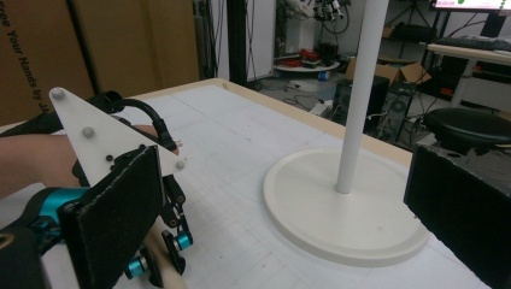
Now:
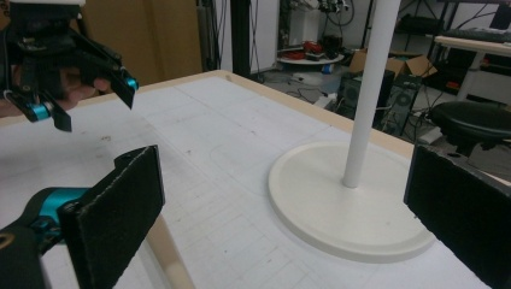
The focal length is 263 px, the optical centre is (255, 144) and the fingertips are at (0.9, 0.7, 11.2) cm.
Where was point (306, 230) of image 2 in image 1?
[300, 235]
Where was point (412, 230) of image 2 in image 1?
[403, 234]
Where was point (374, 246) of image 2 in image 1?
[366, 250]
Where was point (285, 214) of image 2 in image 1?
[279, 220]
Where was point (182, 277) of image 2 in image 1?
[176, 281]
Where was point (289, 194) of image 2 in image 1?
[284, 200]
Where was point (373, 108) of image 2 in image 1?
[363, 114]
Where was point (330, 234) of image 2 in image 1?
[323, 239]
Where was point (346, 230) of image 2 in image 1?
[339, 235]
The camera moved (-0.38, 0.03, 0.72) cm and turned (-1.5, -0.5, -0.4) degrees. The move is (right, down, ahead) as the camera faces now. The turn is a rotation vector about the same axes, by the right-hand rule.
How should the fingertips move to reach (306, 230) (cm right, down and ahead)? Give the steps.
Same point in image 1: (300, 235)
Lens distortion: small
Corrected for the turn = (300, 235) rotated by (1.5, 0.5, 0.4) degrees = (301, 228)
Disparity in x = 301 − 306 = -5 px, too small to triangulate
Depth ≈ 26.7 cm
Right of the camera = (x − centre x) × depth / focal length = (306 − 255) × 26.7 / 263 = 5.2 cm
Down from the camera = (y − centre y) × depth / focal length = (230 − 144) × 26.7 / 263 = 8.7 cm
Offset = (right, down, depth) − fingertips = (5.2, 8.7, 26.7) − (0.9, 0.7, 11.2) = (4.3, 8.0, 15.5) cm
Is that point where the fingertips would close? no
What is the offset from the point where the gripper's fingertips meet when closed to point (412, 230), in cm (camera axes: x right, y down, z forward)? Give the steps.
Same point in image 1: (403, 234)
Lens distortion: small
Corrected for the turn = (403, 234) rotated by (1.5, 0.5, 0.4) degrees = (404, 228)
Disparity in x = 404 − 412 = -8 px, too small to triangulate
Depth ≈ 26.3 cm
Right of the camera ≈ 15.9 cm
Down from the camera ≈ 8.8 cm
Offset = (right, down, depth) − fingertips = (15.9, 8.8, 26.3) − (0.9, 0.7, 11.2) = (15.0, 8.1, 15.1) cm
Is that point where the fingertips would close? no
